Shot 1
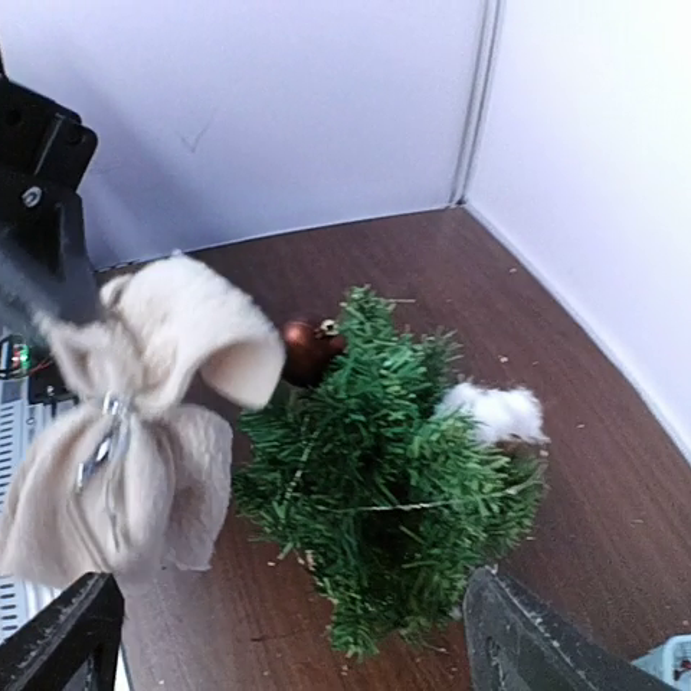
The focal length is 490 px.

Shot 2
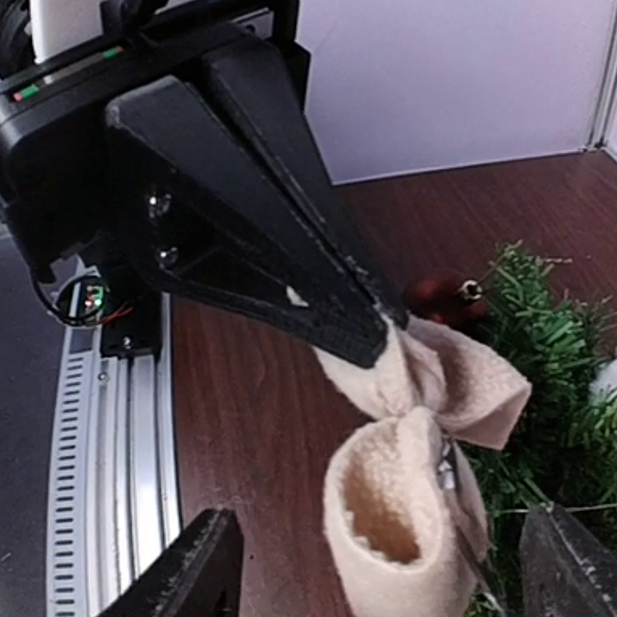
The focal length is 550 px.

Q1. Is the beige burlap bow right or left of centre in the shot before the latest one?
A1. Left.

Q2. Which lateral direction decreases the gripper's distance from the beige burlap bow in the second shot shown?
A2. Right.

